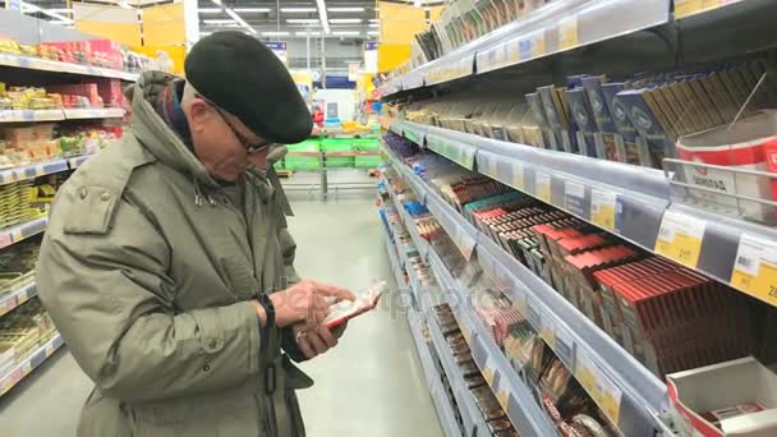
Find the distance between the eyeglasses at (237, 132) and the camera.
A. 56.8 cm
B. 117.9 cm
B

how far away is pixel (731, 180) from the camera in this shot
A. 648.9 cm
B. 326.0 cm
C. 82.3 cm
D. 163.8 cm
C

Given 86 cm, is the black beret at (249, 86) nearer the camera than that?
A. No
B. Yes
A

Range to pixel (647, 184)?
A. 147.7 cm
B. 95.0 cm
B

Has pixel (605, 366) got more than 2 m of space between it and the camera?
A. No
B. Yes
A

